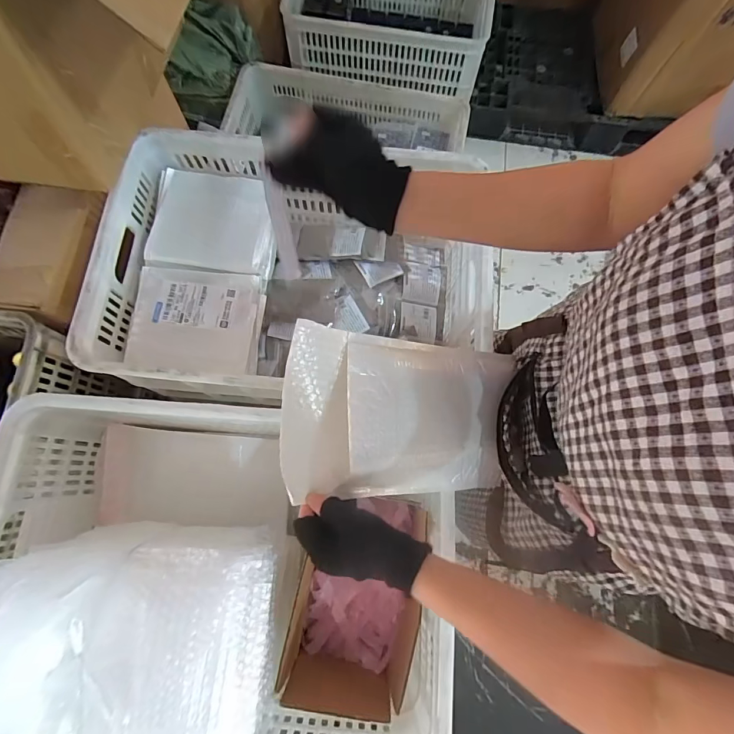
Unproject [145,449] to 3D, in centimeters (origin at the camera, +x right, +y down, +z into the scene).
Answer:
(-38.7, 14.3, 69.9)

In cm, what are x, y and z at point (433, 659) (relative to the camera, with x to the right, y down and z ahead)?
(8.5, 37.5, 51.4)

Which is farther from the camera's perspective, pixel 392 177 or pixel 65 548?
pixel 65 548

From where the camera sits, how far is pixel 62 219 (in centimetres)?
66.9

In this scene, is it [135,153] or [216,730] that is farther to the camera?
[135,153]

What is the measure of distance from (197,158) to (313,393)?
1.735ft

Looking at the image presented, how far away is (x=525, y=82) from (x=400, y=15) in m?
0.55

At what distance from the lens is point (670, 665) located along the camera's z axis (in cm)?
28.7

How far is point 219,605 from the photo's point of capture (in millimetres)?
435

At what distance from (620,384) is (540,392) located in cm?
20.8

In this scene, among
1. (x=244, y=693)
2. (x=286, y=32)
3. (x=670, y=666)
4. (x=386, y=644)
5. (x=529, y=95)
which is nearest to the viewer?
(x=670, y=666)

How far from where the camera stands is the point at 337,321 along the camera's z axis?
77.2cm

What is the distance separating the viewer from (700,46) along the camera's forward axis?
135.5cm

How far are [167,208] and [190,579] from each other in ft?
1.91

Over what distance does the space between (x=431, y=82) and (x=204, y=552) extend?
1398mm

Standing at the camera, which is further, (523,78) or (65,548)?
(523,78)

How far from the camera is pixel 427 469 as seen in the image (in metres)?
0.48

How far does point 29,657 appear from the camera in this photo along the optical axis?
40.3 centimetres

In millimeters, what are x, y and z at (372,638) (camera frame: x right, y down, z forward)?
(8, 437, 647)

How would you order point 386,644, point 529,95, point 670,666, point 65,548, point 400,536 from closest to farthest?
point 670,666 → point 400,536 → point 65,548 → point 386,644 → point 529,95

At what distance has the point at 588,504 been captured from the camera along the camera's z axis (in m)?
0.28

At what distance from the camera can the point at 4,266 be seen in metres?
0.68

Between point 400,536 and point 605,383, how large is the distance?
240 mm
